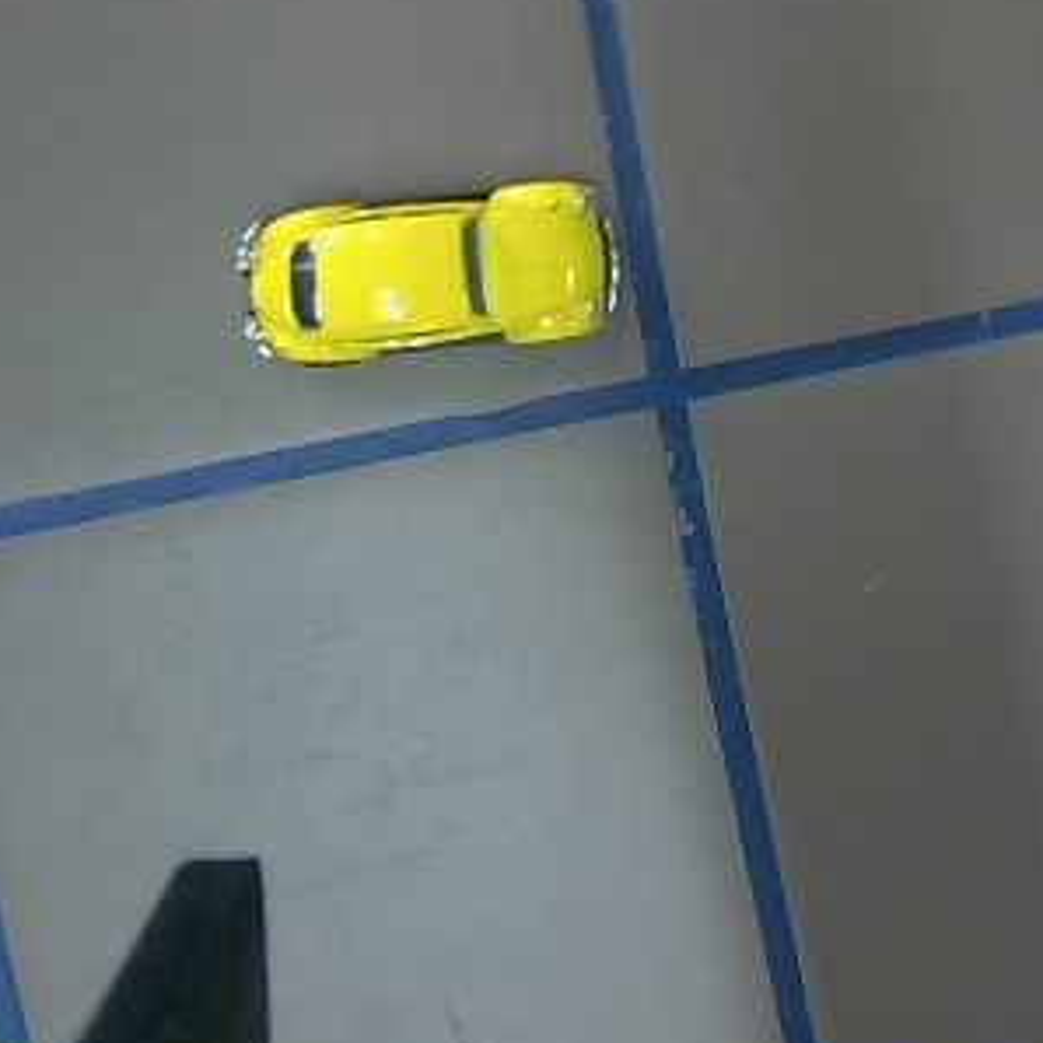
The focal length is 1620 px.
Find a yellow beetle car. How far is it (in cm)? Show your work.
Location: (351, 285)
Edges: (249, 292), (618, 253)
Apparent size = sqrt((618 - 249)^2 + (292 - 253)^2) = 371 px
Physical size ≈ 10.5 cm
Depth = focal length * physical size / apparent size = 1620 * 10.5 / 371 = 45.8 cm
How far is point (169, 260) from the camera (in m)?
0.47
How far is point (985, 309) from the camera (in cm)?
48.1
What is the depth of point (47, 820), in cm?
47.8
